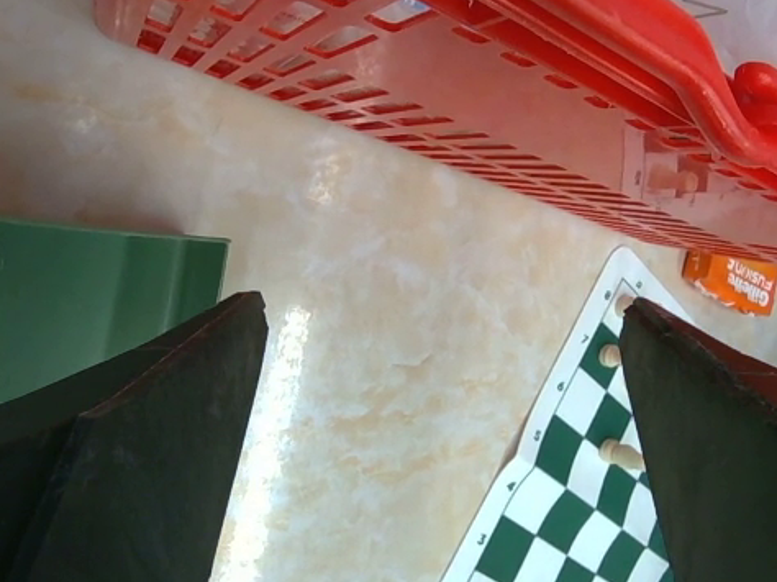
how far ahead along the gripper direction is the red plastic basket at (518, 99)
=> 7.5 cm from the fingertips.
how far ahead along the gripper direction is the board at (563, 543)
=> 3.8 cm from the fingertips.
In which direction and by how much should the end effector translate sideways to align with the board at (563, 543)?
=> That's 8.7 cm to the right.
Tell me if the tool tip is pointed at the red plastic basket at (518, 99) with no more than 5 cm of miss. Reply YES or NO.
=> YES
